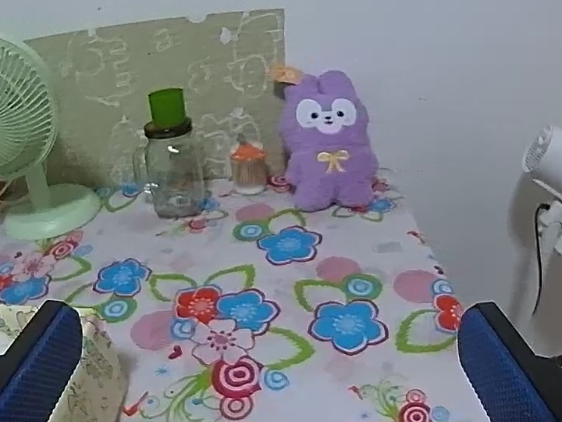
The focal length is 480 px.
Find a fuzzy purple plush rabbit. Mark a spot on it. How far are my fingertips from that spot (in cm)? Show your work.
Where the fingertips would meet: at (272, 305), depth ≈ 12.9 cm
Fuzzy purple plush rabbit: at (331, 141), depth ≈ 69.3 cm
Ahead = object depth - fingertip depth = 69.3 - 12.9 = 56.4 cm
Right of the fingertips ≈ 9.0 cm
Down from the fingertips ≈ -8.2 cm
Distance = sqrt(ahead^2 + right^2 + down^2) = sqrt(56.4^2 + 9.0^2 + (-8.2)^2) = 57.7 cm
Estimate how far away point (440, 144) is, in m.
0.827
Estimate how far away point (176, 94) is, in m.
0.665
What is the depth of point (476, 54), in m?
0.764
